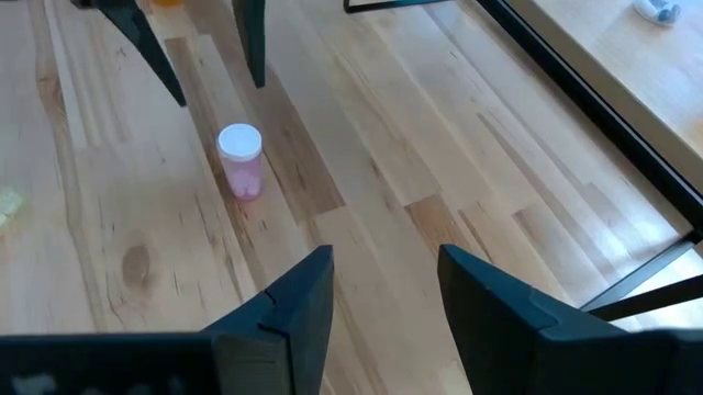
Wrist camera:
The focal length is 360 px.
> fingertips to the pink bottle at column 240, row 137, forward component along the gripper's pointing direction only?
5.2 inches.
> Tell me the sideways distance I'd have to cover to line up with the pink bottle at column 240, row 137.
Left: 3.4 inches.
